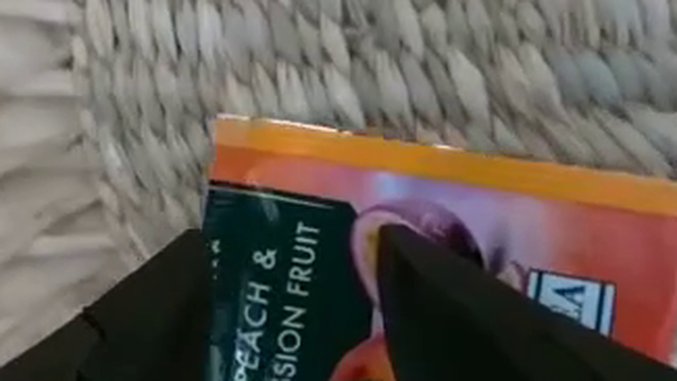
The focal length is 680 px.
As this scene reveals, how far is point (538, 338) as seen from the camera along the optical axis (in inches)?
2.89

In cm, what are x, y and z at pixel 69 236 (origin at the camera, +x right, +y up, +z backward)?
(-5.1, -0.9, -12.2)

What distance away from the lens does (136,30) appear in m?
0.117

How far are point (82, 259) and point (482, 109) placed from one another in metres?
0.076

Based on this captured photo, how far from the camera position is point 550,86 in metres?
0.114

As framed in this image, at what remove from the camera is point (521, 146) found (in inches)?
4.54

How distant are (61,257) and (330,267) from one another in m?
0.055

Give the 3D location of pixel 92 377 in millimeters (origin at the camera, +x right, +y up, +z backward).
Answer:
(-22, -17, -60)

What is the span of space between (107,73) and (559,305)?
0.083 meters

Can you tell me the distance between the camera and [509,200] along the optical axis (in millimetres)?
100

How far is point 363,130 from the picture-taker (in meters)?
0.117

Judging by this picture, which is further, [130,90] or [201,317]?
[130,90]

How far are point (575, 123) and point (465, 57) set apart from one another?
0.020 metres

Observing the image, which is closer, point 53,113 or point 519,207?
point 519,207

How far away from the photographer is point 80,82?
0.390ft

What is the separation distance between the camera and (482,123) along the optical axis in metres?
0.115

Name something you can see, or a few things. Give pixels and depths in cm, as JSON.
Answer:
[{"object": "glossy orange tea sachet", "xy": [630, 246], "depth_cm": 10.0}]
